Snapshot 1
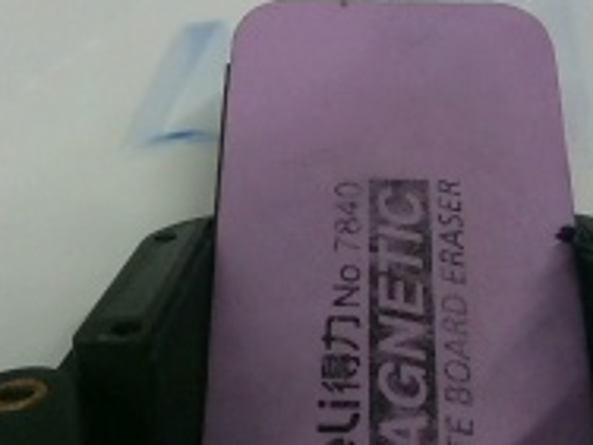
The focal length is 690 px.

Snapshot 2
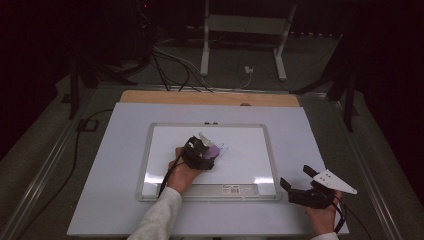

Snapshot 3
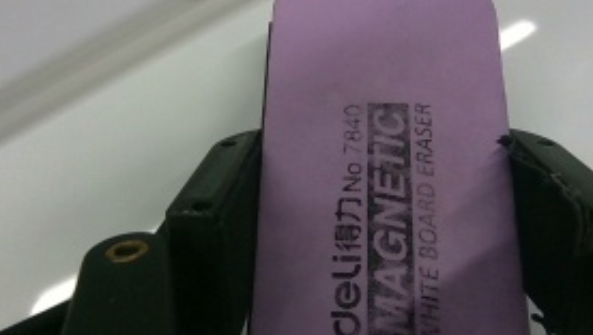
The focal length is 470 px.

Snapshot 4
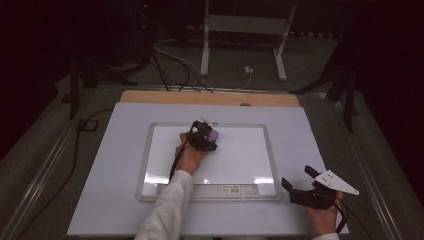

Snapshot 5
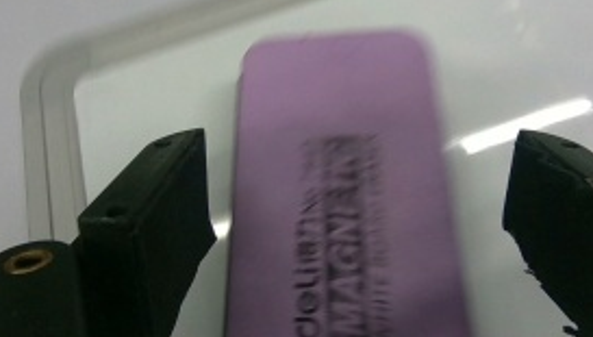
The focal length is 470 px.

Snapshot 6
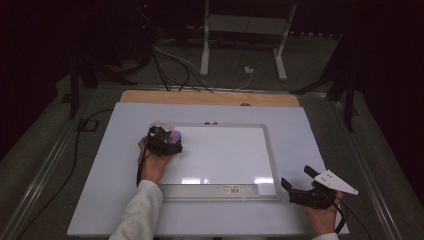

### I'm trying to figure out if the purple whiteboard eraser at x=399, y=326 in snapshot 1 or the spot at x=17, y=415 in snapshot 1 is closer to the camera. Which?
the spot at x=17, y=415 in snapshot 1

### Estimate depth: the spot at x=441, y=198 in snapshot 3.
81 mm

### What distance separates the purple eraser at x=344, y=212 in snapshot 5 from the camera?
108 mm

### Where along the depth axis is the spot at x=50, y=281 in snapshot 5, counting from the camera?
63 mm

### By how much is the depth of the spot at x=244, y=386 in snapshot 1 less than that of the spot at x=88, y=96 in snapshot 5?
83 mm

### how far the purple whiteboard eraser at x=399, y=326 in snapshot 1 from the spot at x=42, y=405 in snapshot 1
40 mm

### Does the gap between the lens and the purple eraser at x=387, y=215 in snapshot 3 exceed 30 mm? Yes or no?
yes

